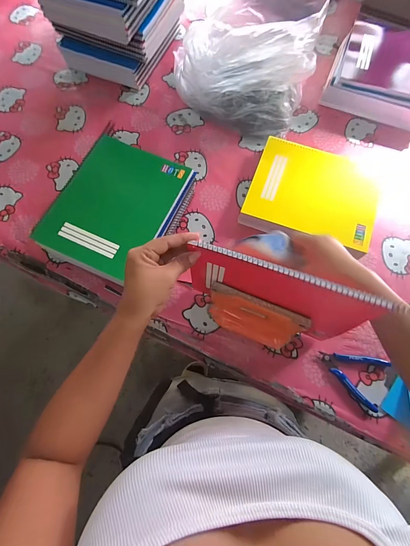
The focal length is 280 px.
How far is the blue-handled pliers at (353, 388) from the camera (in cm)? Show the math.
Edge pixels: (322, 361), (388, 361)
Physical size parallel to the image plane ≈ 11.5 cm
Size in pixels = 388 - 322 = 66 px
Distance = focal length · physical size / size in pixels = 280 · 11.5 / 66 = 48.8 cm
